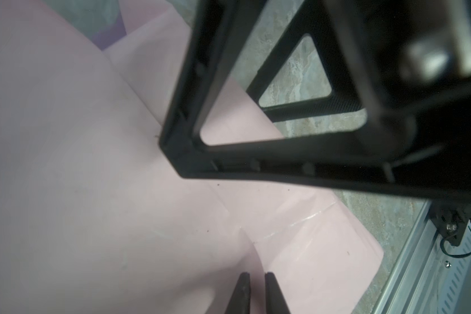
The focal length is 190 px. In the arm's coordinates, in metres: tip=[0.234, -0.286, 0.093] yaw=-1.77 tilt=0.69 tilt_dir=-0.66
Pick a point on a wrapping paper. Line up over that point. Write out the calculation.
Wrapping paper: pixel (125, 247)
Where the gripper would land: (255, 274)
Offset right in the image ≈ -0.060 m
Offset up in the image ≈ 0.019 m
Image right, in the arm's axes = (cos(yaw), sin(yaw)) = (cos(-1.77), sin(-1.77)) = (-0.198, -0.980)
Image up, in the arm's axes = (-sin(yaw), cos(yaw)) = (0.980, -0.198)
Move = offset right * image right + offset up * image up = -0.060 * (-0.198, -0.980) + 0.019 * (0.980, -0.198) = (0.030, 0.055) m
Goal = tip + move = (0.234, -0.286) + (0.030, 0.055) = (0.264, -0.231) m
Distance to move = sqrt(0.030^2 + 0.055^2) = 0.063 m
Lined up before moving (within 0.02 m)? 0.063 >= 0.02, so no
